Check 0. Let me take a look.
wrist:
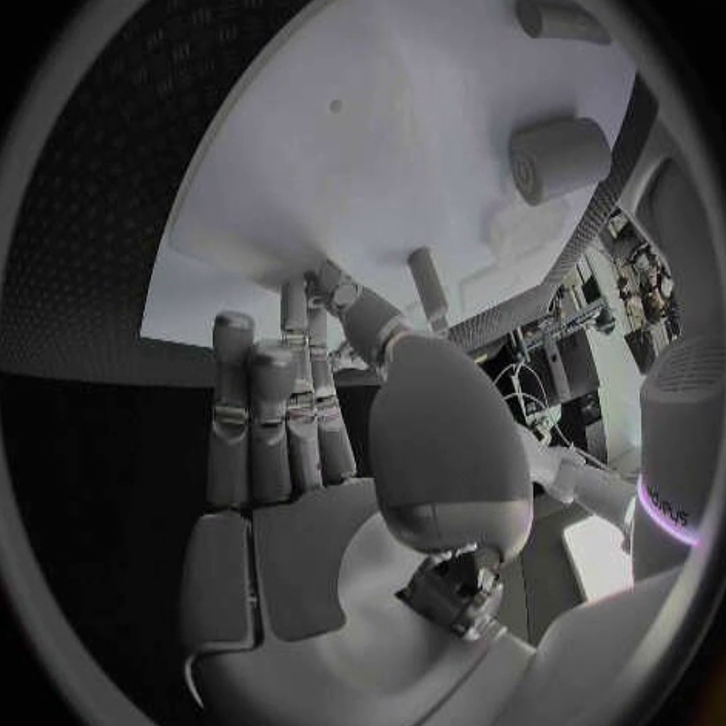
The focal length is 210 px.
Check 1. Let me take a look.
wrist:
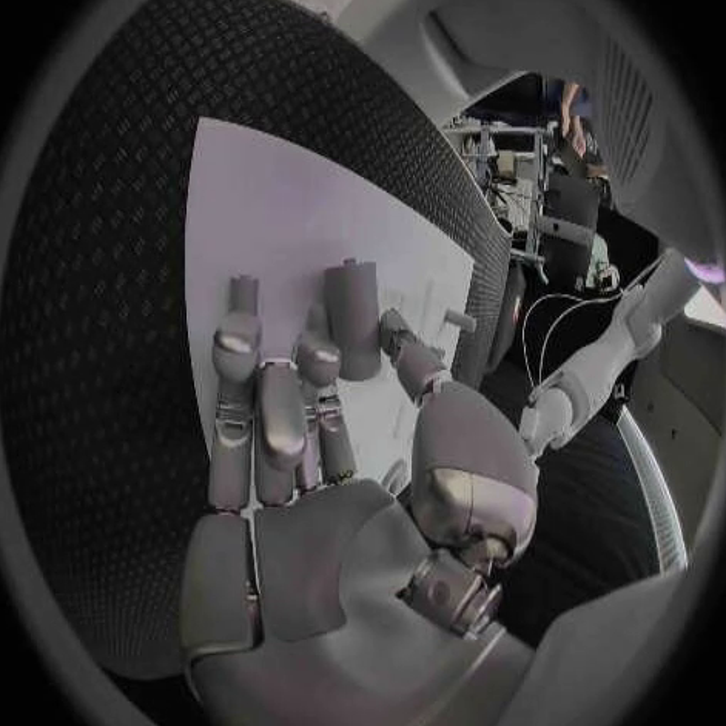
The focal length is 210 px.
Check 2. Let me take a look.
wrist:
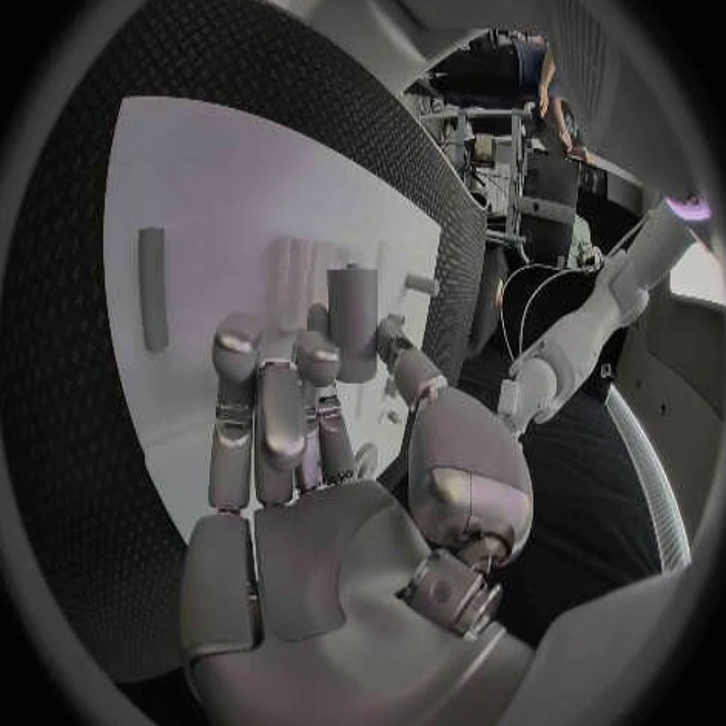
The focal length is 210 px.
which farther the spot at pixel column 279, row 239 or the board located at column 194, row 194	the spot at pixel column 279, row 239
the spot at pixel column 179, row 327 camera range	0.095m
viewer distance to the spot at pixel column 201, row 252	0.094m
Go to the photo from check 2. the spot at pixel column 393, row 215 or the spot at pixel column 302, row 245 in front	the spot at pixel column 302, row 245
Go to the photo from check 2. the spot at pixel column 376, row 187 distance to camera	0.181m
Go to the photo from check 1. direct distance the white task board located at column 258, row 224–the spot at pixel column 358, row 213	0.075m
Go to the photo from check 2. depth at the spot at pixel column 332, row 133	0.130m
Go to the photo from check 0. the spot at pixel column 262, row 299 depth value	0.141m
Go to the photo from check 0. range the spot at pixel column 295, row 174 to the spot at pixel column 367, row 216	0.043m
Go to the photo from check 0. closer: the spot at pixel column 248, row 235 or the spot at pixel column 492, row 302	the spot at pixel column 248, row 235
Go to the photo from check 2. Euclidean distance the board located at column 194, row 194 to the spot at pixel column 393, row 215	0.195m
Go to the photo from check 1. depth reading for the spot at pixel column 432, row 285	0.229m
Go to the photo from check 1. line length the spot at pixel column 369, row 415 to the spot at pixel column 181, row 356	0.178m
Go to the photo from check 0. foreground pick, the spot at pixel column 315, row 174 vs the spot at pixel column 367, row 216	the spot at pixel column 315, row 174
